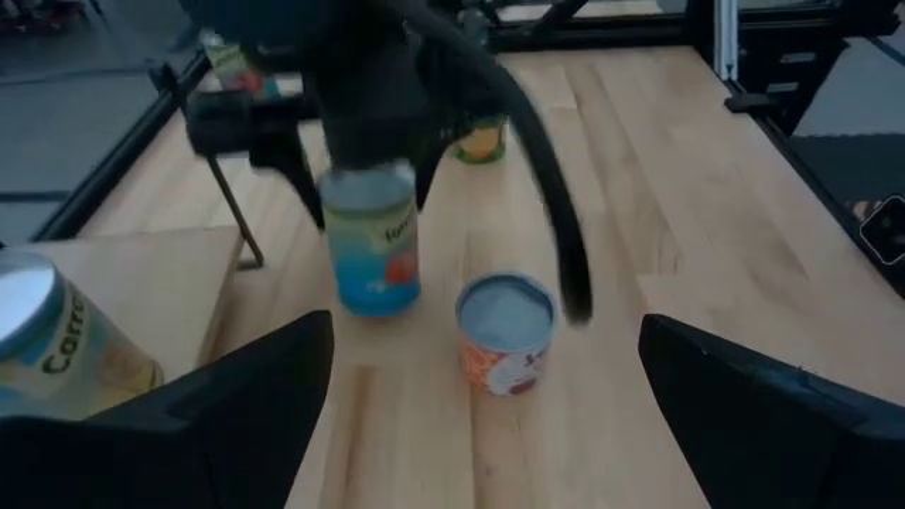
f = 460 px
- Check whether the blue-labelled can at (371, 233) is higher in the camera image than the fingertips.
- Yes.
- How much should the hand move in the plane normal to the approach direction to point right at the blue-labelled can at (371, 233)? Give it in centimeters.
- Shift 6.5 cm to the left and 3.0 cm down.
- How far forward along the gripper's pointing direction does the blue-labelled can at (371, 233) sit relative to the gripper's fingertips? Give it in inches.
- 7.3 in along the approach axis.
